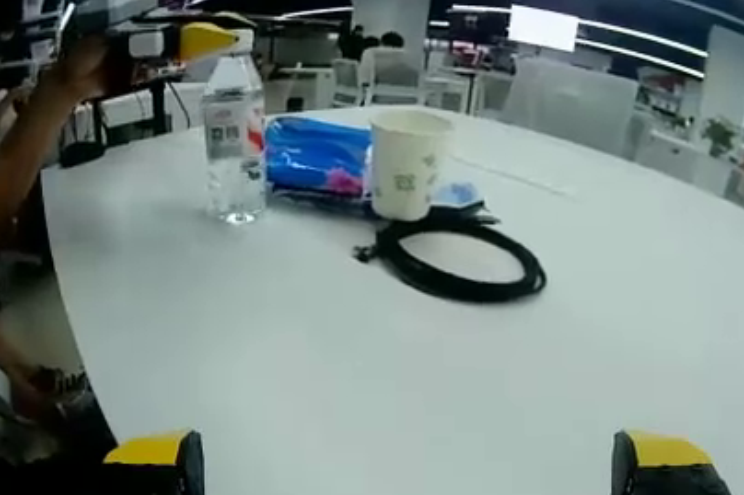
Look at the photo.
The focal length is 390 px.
distance camera the paper cup located at <411, 162>
(Unit: cm) Use a full sentence.
From the viewpoint of this photo, the paper cup located at <411, 162> is 30.5 cm away.
Does the paper cup located at <411, 162> measure less than 8 cm from side to side?
Yes
What's the as-the-crow-flies distance from the blue packet located at <317, 159> to the white bench located at <512, 407>, in cm? Use a full sentence.
The real-world distance between the blue packet located at <317, 159> and the white bench located at <512, 407> is approximately 29.9 cm.
Compute the depth of the blue packet located at <317, 159> in camera coordinates. (Unit: cm) Use a full sentence.
The distance between the lens and the blue packet located at <317, 159> is 38.1 cm.
